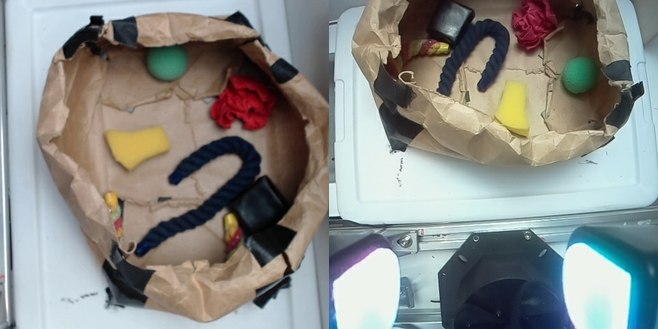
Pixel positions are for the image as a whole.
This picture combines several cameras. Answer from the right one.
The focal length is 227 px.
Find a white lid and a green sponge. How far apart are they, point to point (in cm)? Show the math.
White lid: at (472, 185), depth ~ 27.8 cm
Green sponge: at (579, 75), depth ~ 25.2 cm
Gap in the image plane ~ 17.7 cm
Depth gap = 27.8 - 25.2 = 2.6 cm
Distance = sqrt(gap in the image plane**2 + depth gap**2) = sqrt(17.7**2 + 2.6**2) = 17.9 cm
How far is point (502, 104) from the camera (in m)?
0.264
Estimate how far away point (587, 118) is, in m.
0.279
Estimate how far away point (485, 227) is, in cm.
27.6
